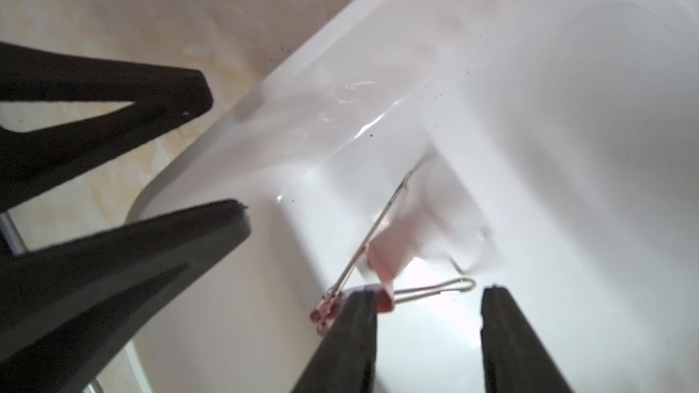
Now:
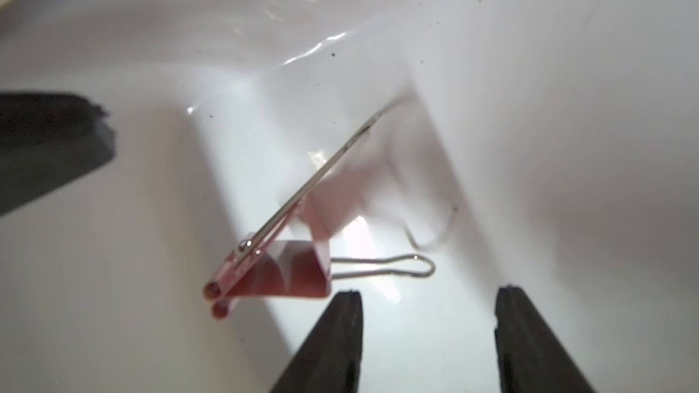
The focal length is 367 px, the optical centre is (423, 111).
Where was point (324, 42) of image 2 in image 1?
[364, 128]
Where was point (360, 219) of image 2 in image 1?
[415, 259]
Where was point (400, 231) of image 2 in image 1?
[447, 262]
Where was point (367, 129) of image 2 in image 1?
[404, 184]
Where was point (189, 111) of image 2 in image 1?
[278, 199]
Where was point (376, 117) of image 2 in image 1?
[410, 174]
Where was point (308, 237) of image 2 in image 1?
[377, 280]
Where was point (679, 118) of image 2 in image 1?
[641, 124]
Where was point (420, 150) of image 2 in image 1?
[448, 193]
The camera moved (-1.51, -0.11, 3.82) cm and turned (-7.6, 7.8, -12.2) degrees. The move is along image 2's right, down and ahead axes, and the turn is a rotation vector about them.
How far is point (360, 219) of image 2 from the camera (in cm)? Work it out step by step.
Same point in image 1: (415, 259)
Lens distortion: small, but non-square pixels can throw off triangulation
Depth by eye ~ 13.4 cm
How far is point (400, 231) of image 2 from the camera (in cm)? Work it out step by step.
Same point in image 1: (447, 262)
Lens distortion: small, but non-square pixels can throw off triangulation
Depth by eye ~ 13.2 cm
